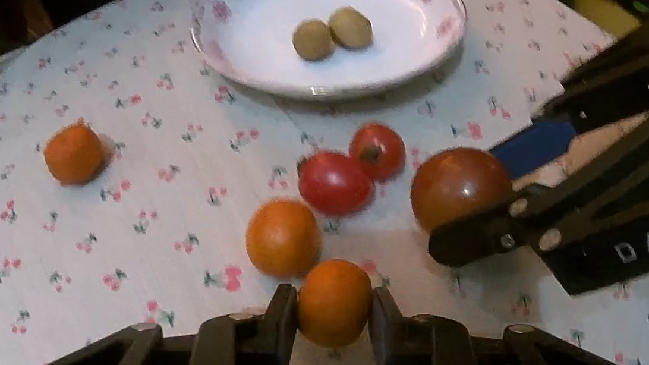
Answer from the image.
Q1. Using a heat-style depth colormap where near is light and far is dark, would the orange at <336, 289> or the tomato at <376, 144> be the darker patch? Answer the orange at <336, 289> or the tomato at <376, 144>.
A1. The tomato

Q2. Suppose the image is mirrored top-to-bottom; is the orange at <336, 289> then positioned lower in it than the tomato at <376, 144>?
A2. No

